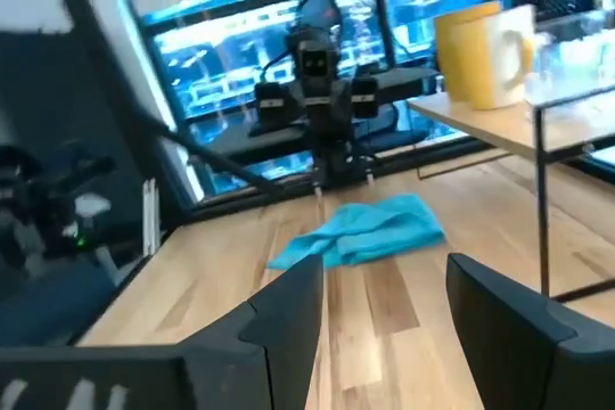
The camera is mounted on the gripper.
Only counting the approach direction, the teal cloth seen at (374,231) is forward of the fingertip plane by 36.6 centimetres.
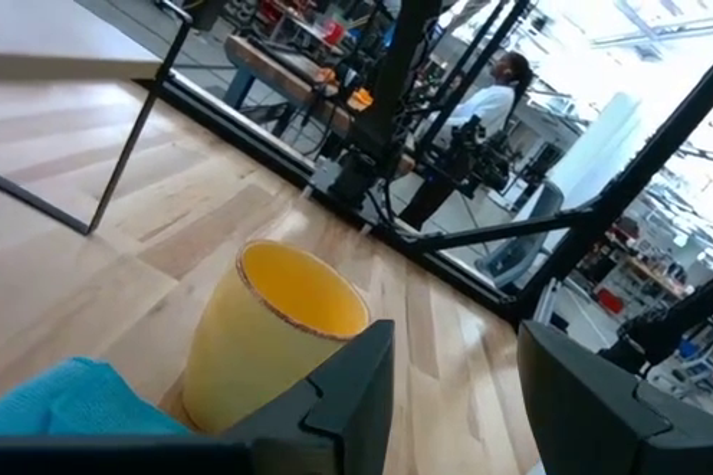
Only counting the approach direction, the teal cloth seen at (78,400) is forward of the fingertip plane by 9.2 centimetres.
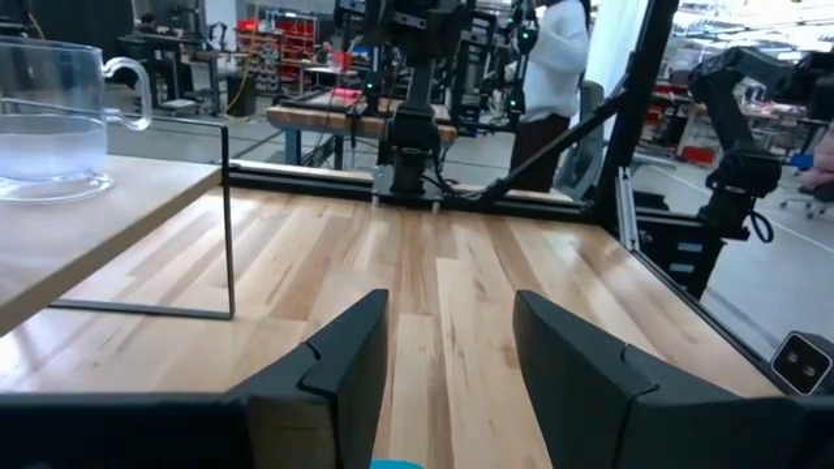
Only counting the approach direction, the mug seen at (56,116) is forward of the fingertip plane by 15.4 centimetres.
